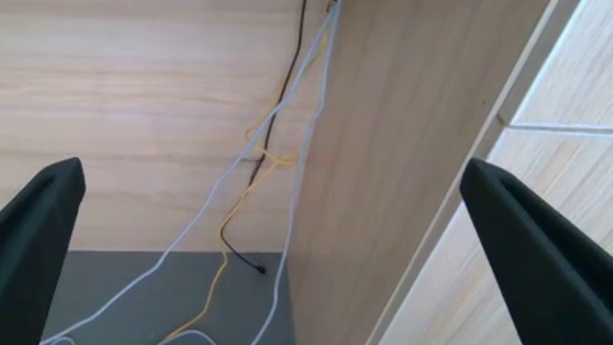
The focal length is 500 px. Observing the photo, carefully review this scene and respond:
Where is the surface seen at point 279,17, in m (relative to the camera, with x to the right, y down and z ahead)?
(-0.047, -0.243, 0.823)

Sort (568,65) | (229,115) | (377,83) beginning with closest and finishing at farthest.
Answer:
1. (568,65)
2. (377,83)
3. (229,115)

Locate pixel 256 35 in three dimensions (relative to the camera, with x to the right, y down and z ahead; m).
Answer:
(-0.084, -0.220, 0.839)

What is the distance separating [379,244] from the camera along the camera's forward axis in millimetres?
635

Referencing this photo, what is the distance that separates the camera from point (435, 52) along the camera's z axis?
1.694ft

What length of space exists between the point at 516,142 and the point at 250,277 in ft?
2.745

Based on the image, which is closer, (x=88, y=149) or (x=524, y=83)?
(x=524, y=83)

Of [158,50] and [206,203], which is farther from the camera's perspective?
[206,203]

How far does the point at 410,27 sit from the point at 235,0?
1.086ft

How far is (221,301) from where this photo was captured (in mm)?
1098

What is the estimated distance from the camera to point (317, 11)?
0.813m

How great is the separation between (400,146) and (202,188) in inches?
22.36

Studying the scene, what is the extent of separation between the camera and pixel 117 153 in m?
0.963

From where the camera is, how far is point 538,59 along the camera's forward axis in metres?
0.369

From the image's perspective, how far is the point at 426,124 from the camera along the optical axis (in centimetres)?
52.7

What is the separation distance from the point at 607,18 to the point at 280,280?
3.004 feet

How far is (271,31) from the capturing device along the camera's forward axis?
2.742 feet

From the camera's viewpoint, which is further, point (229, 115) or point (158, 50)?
point (229, 115)

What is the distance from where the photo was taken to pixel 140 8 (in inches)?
30.80

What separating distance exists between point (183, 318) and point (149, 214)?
237mm

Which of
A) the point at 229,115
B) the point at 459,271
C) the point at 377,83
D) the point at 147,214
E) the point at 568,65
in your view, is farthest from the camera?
the point at 147,214

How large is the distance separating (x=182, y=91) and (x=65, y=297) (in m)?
0.539

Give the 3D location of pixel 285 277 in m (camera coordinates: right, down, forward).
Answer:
(-0.052, 0.242, 1.164)
